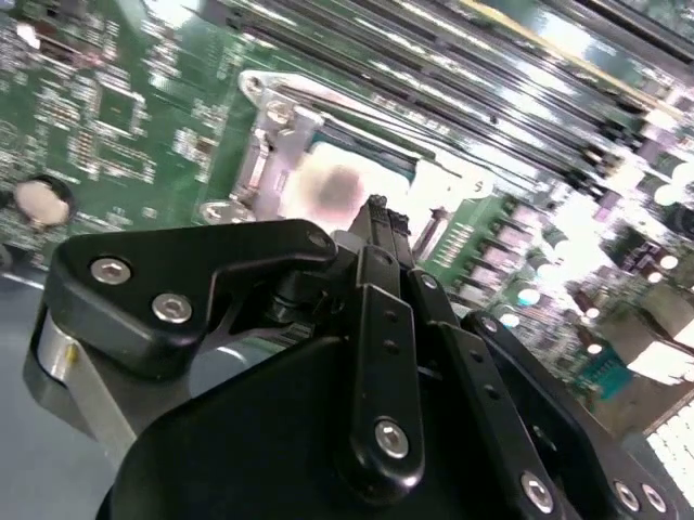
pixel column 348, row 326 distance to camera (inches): 4
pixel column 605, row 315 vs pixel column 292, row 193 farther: pixel column 605, row 315
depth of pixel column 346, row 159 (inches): 6
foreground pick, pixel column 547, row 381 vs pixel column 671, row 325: pixel column 547, row 381
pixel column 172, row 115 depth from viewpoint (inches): 6
